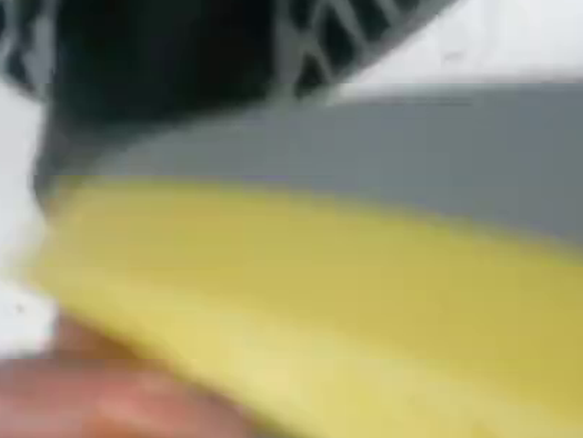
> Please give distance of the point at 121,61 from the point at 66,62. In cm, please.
About 0.8 centimetres.
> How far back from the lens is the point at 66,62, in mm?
Its depth is about 85 millimetres.
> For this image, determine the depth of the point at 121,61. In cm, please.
The camera is 8.1 centimetres from the point at 121,61.
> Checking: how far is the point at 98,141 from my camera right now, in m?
The camera is 0.080 metres from the point at 98,141.
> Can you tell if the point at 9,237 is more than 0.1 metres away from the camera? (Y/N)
Y.
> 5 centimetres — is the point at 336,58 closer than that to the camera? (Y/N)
N.
